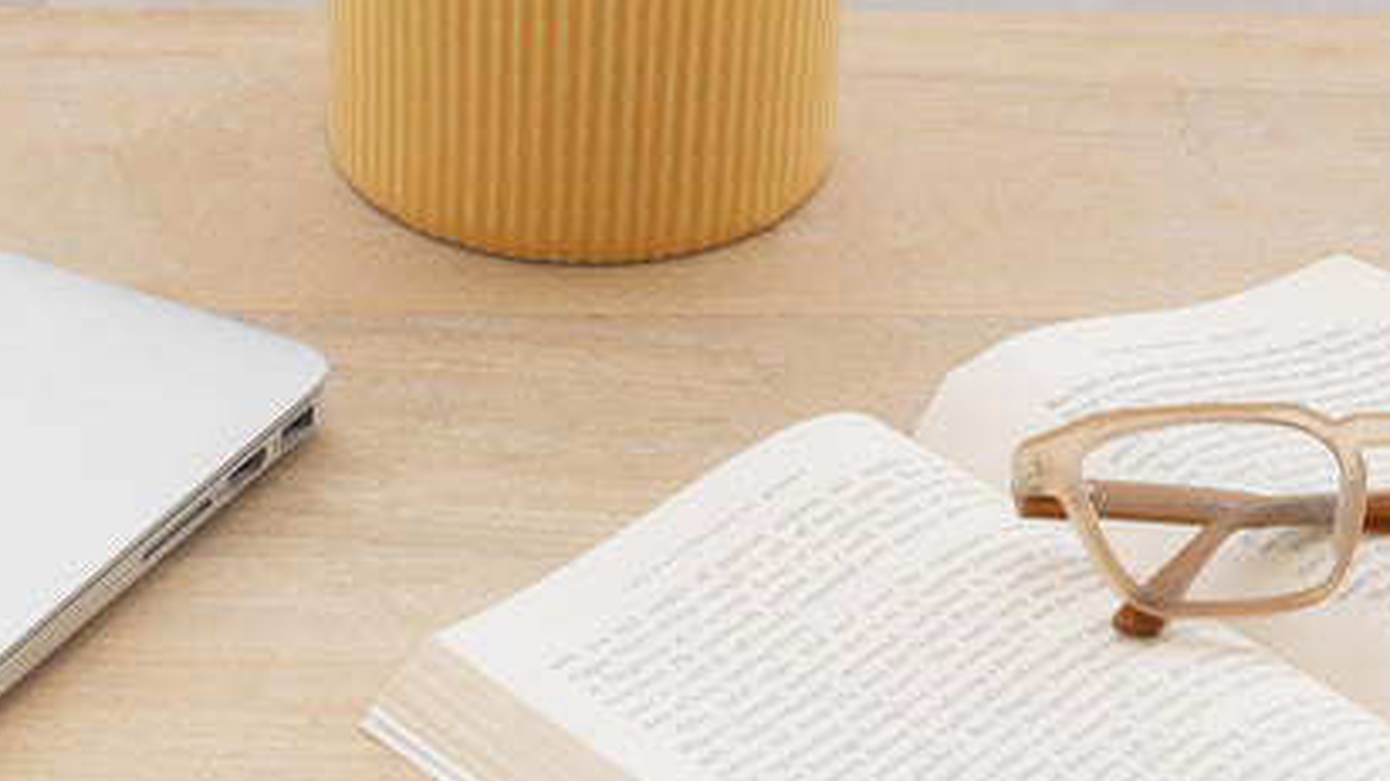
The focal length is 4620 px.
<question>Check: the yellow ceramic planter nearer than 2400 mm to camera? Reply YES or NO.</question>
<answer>YES</answer>
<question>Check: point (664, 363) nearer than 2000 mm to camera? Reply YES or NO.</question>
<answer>YES</answer>
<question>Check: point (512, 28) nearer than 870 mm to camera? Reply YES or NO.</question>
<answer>NO</answer>
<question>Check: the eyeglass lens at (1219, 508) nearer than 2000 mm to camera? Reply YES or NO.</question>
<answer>YES</answer>
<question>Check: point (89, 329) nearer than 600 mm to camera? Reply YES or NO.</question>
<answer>NO</answer>
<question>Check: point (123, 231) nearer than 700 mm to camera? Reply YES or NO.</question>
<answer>NO</answer>
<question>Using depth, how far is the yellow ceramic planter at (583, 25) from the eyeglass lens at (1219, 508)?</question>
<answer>195 mm</answer>
